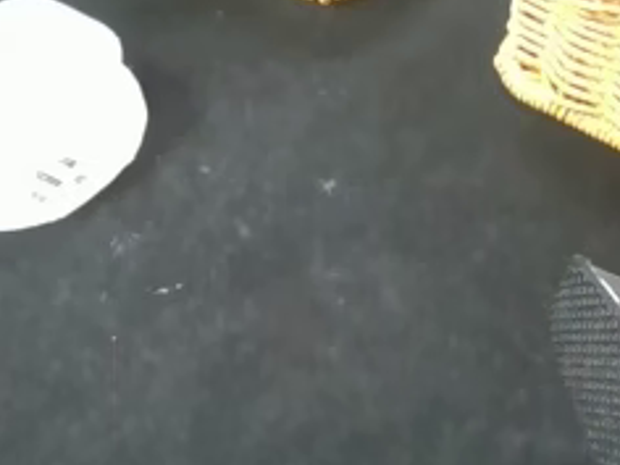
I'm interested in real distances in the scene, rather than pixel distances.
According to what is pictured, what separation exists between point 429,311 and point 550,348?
0.040 m

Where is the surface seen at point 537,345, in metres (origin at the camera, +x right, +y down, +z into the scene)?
(0.073, 0.038, 0.290)

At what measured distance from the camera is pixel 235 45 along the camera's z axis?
15.38 inches

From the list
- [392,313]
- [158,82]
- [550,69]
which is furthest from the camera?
[158,82]

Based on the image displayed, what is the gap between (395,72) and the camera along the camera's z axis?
36.8 cm

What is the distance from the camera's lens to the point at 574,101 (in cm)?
33.4

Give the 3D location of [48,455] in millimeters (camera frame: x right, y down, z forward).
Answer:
(-91, 78, 284)

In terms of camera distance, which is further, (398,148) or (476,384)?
(398,148)

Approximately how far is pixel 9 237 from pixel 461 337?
7.25 inches

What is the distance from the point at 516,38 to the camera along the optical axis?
1.123 feet

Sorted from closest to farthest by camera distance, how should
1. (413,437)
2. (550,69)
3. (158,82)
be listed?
(413,437) < (550,69) < (158,82)

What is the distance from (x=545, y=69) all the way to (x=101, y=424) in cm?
20.7

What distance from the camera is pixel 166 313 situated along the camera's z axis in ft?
1.026

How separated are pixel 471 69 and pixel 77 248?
0.173 meters

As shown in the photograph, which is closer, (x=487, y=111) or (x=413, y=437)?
(x=413, y=437)

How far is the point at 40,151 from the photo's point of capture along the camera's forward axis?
331 millimetres

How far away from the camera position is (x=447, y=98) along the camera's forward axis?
0.357 metres

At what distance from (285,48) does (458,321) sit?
0.153 metres

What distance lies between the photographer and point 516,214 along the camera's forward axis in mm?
321

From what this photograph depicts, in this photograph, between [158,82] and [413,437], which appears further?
[158,82]

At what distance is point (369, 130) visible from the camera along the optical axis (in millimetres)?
352

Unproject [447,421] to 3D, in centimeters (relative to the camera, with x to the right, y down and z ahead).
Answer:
(4.3, 6.1, 27.7)

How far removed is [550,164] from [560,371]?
0.276ft
